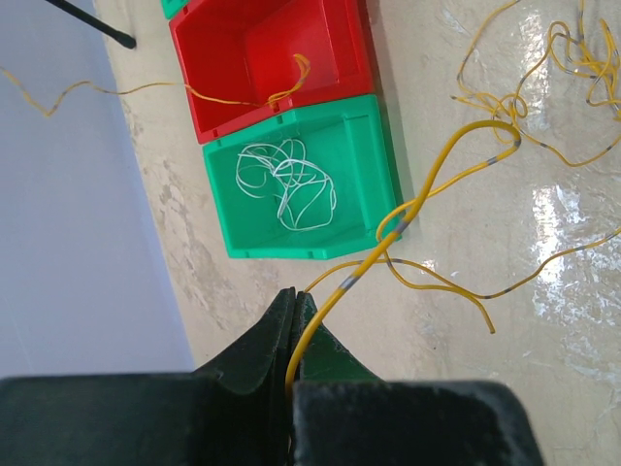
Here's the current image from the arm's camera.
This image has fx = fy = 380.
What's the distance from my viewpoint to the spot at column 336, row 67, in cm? 28.8 centimeters.
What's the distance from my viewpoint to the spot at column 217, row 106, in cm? 38.5 centimeters.
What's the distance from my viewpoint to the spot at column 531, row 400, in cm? 30.5 centimeters.
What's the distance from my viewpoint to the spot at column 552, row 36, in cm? 23.2 centimeters.
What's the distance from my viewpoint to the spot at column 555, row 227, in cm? 26.0 centimeters.
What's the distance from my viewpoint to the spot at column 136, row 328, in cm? 70.5 centimeters.
